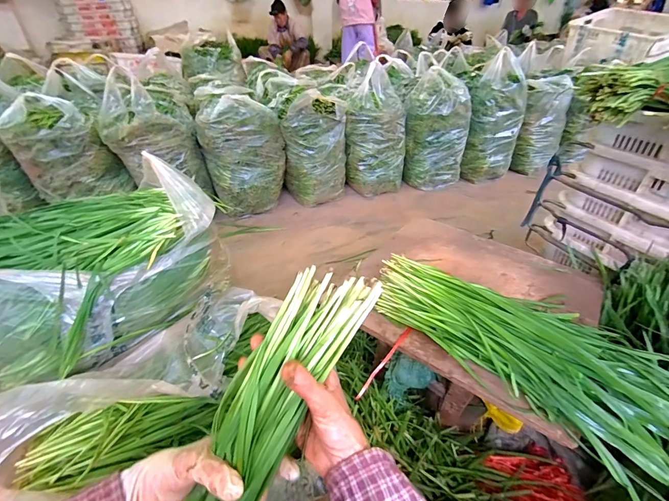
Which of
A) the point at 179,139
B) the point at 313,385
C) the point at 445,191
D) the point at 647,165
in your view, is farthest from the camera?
the point at 445,191

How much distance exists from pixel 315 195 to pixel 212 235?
89.3 centimetres

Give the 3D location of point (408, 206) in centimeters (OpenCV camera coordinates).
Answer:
(36.3, -21.9, 161.9)

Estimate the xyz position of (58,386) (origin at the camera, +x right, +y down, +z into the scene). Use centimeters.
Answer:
(-41.7, 20.5, 49.6)

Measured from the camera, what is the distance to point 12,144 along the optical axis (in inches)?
47.42

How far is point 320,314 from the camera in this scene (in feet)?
1.05

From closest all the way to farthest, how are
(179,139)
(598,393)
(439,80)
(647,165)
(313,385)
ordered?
(313,385), (598,393), (647,165), (179,139), (439,80)

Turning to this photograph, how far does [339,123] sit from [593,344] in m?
1.27

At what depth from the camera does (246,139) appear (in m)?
1.40

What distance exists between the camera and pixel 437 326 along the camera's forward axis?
53.4 centimetres

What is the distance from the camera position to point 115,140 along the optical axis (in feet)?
4.10

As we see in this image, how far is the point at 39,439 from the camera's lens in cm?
51.7

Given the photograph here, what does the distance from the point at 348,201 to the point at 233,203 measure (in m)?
0.56

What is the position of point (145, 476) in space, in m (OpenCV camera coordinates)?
(-0.174, 0.208, 0.302)

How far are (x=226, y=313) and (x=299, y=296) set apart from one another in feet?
1.24

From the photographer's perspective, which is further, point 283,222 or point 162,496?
point 283,222

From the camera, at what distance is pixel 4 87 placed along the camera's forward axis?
143.0 cm

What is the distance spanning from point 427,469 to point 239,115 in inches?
52.43

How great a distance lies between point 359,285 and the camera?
0.33 meters

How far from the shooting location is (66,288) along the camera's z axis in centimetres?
57.3

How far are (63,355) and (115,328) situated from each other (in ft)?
0.33

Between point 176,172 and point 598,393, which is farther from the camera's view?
point 176,172

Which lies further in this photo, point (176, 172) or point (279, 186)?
point (279, 186)
